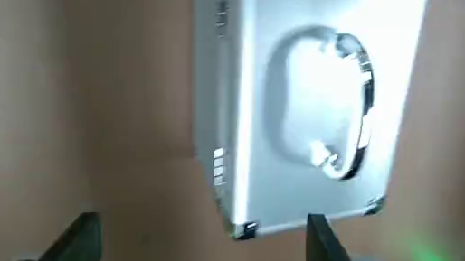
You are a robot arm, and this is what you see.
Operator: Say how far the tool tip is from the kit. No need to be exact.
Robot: 15 cm
